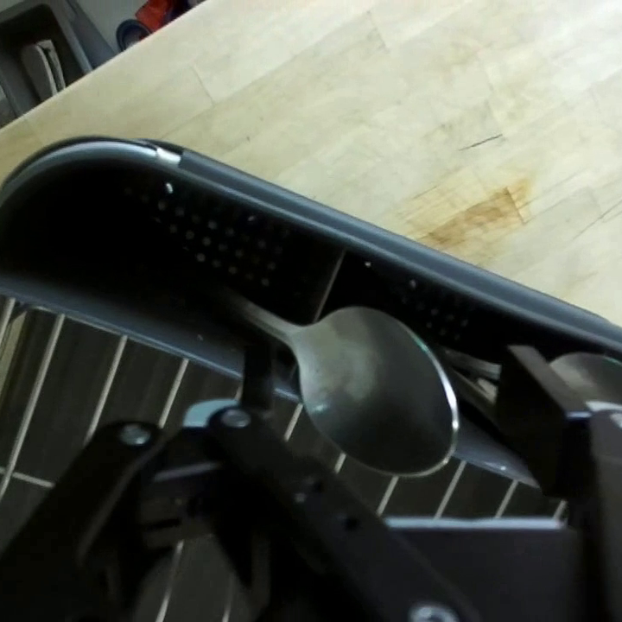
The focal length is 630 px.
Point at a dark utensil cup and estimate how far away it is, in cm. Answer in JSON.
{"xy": [437, 268], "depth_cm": 20.2}
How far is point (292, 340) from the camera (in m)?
0.199
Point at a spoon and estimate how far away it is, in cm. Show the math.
Pixel: (374, 392)
Edge pixels: (305, 410), (420, 339)
Size in pixels = √((420 − 305)² + (410 − 339)²) = 135 px
Real size ≈ 4.0 cm
Depth = focal length × real size ÷ size in pixels = 630 × 4.0 ÷ 135 = 18.7 cm
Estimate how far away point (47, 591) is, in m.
0.080
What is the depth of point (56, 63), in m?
0.481
